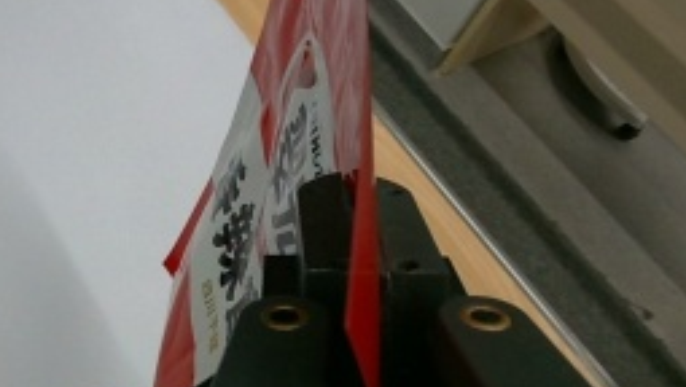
more distant of the spot at pixel 20,178 / the spot at pixel 477,95: spot at pixel 477,95
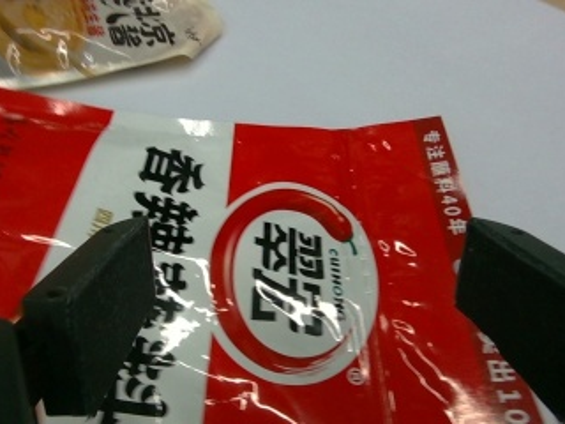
more distant of the spot at pixel 170,294 / the spot at pixel 553,386: spot at pixel 170,294
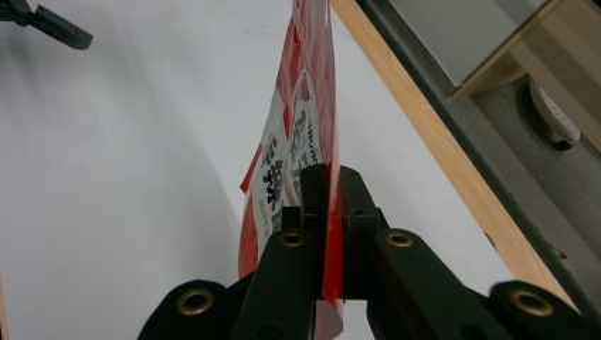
more distant of the spot at pixel 104,128 / the spot at pixel 386,176: spot at pixel 386,176
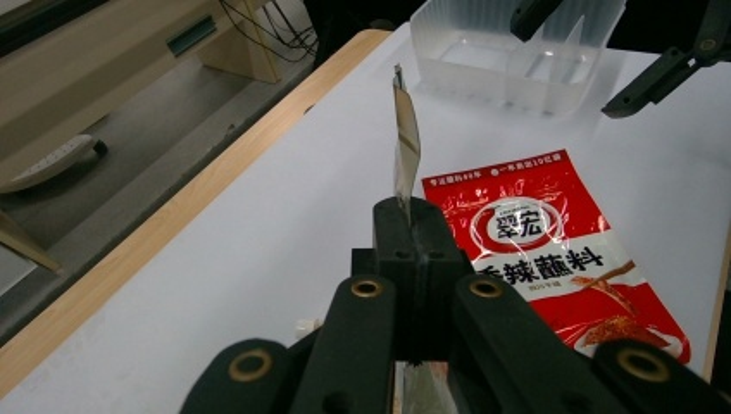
more distant of the spot at pixel 190,192 / the spot at pixel 140,200: spot at pixel 140,200
